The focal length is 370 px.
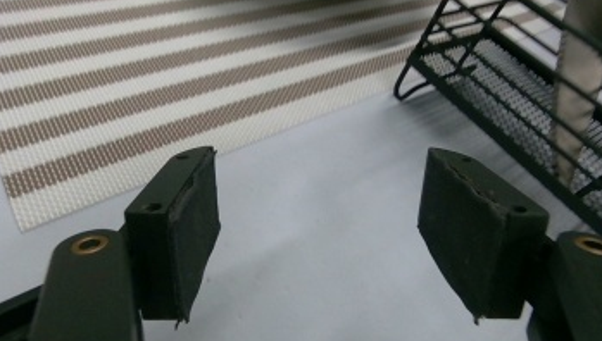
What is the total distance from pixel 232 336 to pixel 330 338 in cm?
3.3

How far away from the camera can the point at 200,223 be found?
0.296 ft

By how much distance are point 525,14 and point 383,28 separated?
0.15 meters

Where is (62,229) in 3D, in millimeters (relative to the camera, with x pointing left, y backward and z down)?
(84, -129, 21)

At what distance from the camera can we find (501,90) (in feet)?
0.78

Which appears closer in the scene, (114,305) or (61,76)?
(114,305)

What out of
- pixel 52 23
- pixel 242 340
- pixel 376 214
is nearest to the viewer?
pixel 242 340

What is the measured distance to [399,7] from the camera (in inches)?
11.15

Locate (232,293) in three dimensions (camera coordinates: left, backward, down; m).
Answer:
(0.024, -0.129, 0.043)

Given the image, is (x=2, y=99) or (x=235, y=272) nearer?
(x=235, y=272)

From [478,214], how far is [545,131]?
168mm

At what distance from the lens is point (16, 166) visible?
5.48 inches

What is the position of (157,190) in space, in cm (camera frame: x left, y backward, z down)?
(3.1, -8.0, 0.4)

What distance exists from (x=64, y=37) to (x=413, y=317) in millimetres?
208

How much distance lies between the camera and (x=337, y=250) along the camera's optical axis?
0.15m

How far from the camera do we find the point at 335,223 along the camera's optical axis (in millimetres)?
156

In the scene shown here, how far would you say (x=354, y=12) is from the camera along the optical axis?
0.26m

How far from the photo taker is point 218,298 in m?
0.13

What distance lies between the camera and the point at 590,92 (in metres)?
0.15

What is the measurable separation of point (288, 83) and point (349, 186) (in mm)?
70

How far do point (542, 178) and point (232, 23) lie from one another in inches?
7.20

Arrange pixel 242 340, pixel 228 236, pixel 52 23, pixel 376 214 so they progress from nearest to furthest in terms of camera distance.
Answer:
pixel 242 340 < pixel 228 236 < pixel 376 214 < pixel 52 23

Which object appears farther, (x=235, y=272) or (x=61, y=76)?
(x=61, y=76)
